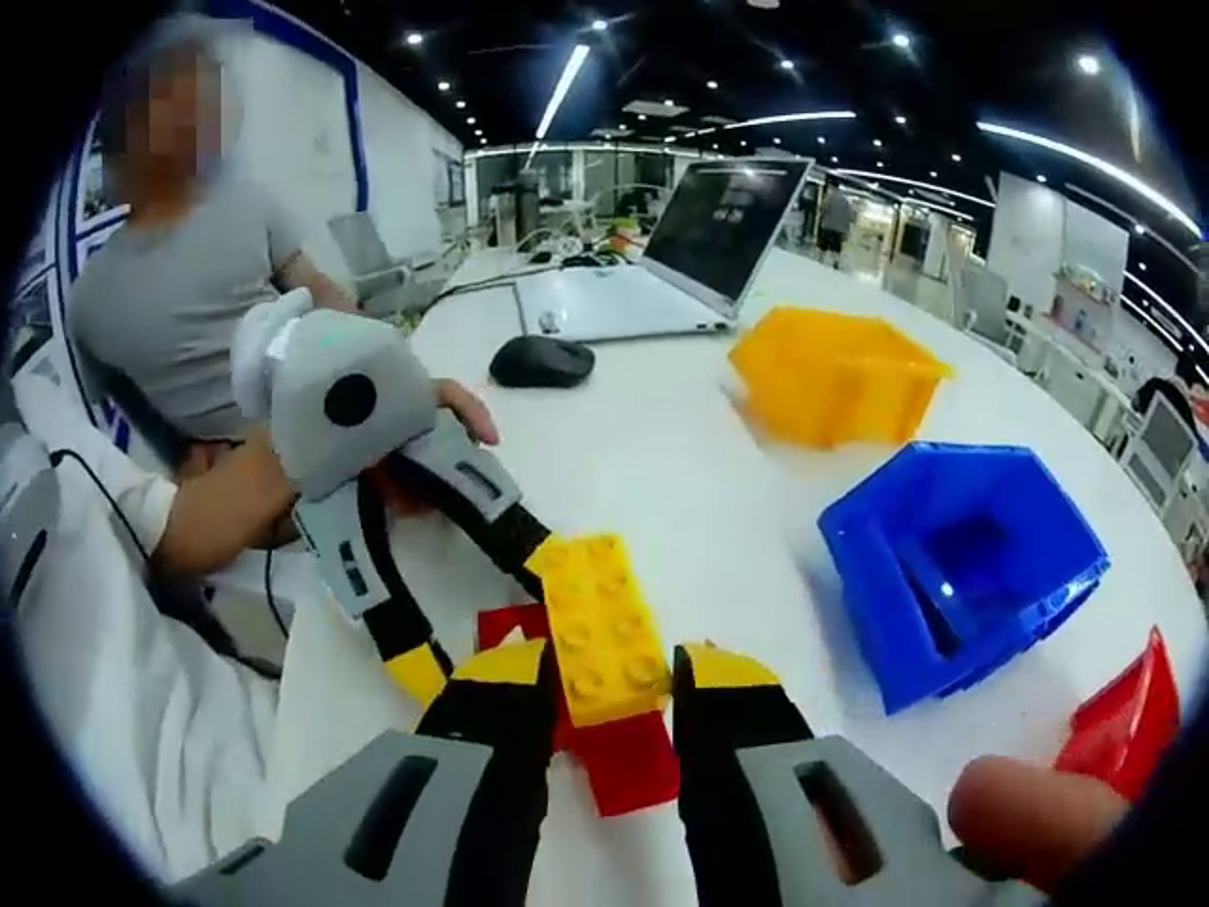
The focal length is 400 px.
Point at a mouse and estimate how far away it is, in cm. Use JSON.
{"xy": [526, 359], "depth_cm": 33.9}
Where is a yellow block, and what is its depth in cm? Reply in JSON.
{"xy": [601, 628], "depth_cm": 11.3}
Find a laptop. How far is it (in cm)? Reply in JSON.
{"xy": [720, 225], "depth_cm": 48.2}
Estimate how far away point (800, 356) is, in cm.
27.2
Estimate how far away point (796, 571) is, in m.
0.194
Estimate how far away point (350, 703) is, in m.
0.128
